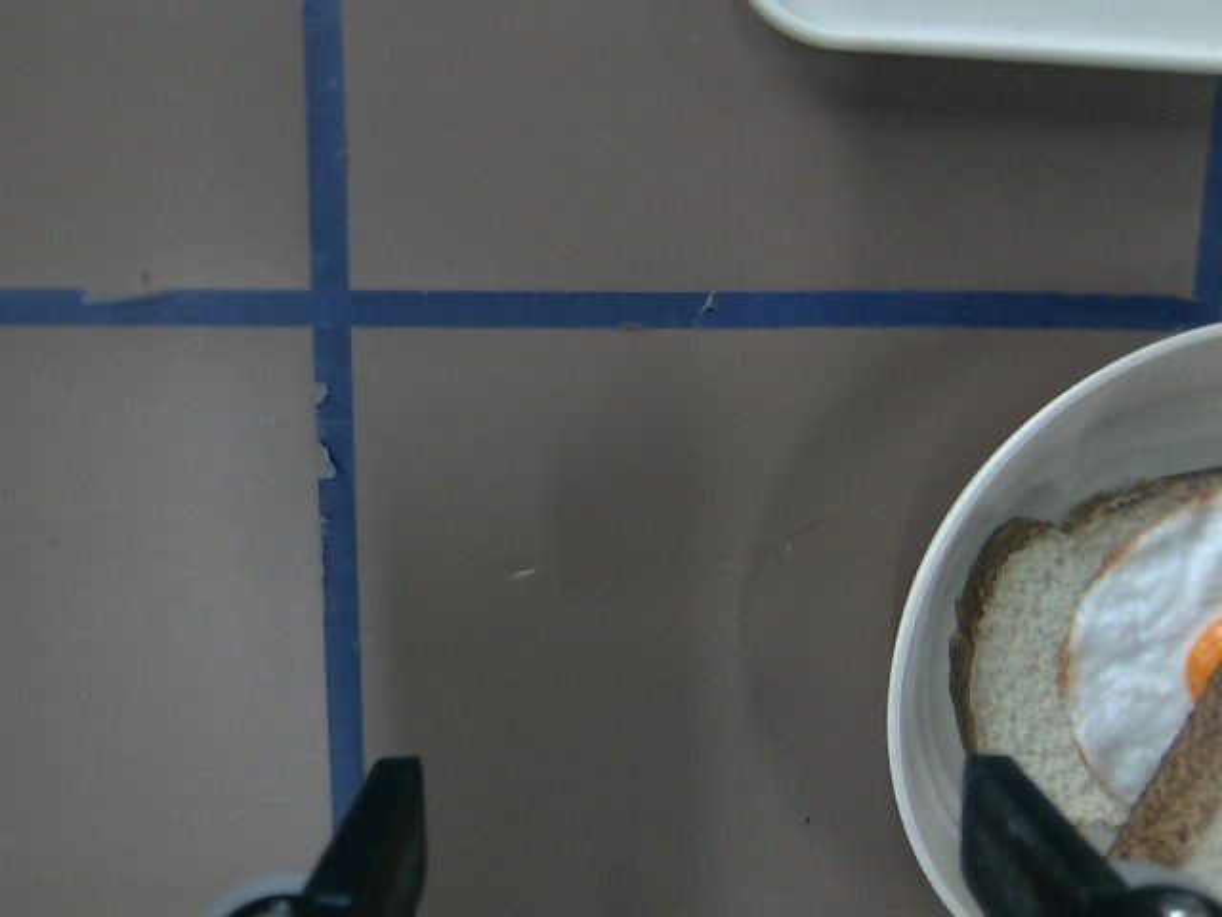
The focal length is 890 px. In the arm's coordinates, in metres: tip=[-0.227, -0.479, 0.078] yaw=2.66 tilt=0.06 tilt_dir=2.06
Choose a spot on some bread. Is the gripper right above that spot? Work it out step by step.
Bread: at (1033, 572)
Going straight down, the gripper lands at: (647, 616)
Gap right in the image ≈ 0.102 m
Gap up in the image ≈ 0.015 m
Image right, in the arm's axes = (cos(yaw), sin(yaw)) = (cos(2.66), sin(2.66)) = (-0.886, 0.463)
Image up, in the arm's axes = (-sin(yaw), cos(yaw)) = (-0.463, -0.886)
Move = gap right × image right + gap up × image up = 0.102 × (-0.886, 0.463) + 0.015 × (-0.463, -0.886) = (-0.097, 0.034) m
Target = tip + move = (-0.227, -0.479) + (-0.097, 0.034) = (-0.324, -0.445) m
Distance to move = √((-0.097)² + 0.034²) = 0.103 m
Lined up (within 0.02 m)? 0.103 ≥ 0.02, so no
